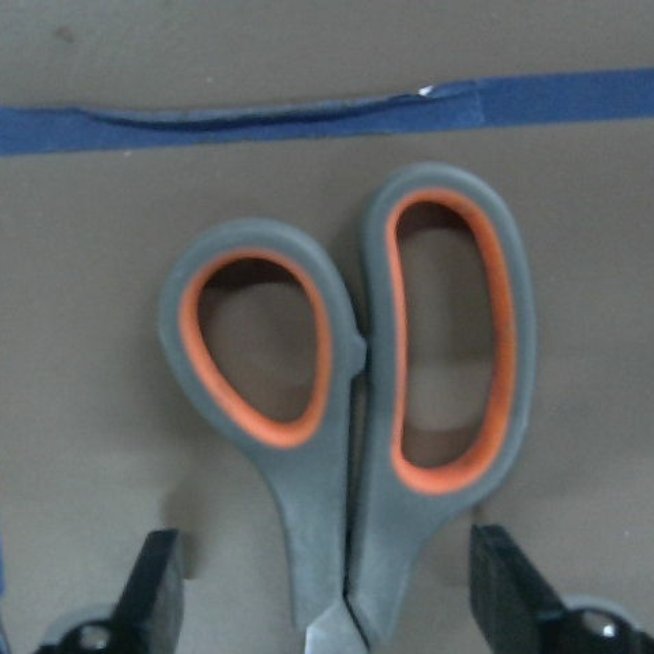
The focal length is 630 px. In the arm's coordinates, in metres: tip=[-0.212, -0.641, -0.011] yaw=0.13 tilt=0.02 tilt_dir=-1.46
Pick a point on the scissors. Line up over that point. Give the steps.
Scissors: pixel (348, 585)
Where the gripper would land: (323, 556)
Gap right in the picture ≈ 0.004 m
Gap up in the picture ≈ 0.002 m
Picture right, in the arm's axes = (cos(yaw), sin(yaw)) = (cos(0.13), sin(0.13)) = (0.992, 0.130)
Picture up, in the arm's axes = (-sin(yaw), cos(yaw)) = (-0.130, 0.992)
Move = gap right * picture right + gap up * picture up = 0.004 * (0.992, 0.130) + 0.002 * (-0.130, 0.992) = (0.004, 0.003) m
New position = tip + move = (-0.212, -0.641) + (0.004, 0.003) = (-0.208, -0.638) m
Length of the move = sqrt(0.004^2 + 0.003^2) = 0.005 m
Already lined up (within 0.02 m)? 0.005 < 0.02, so yes
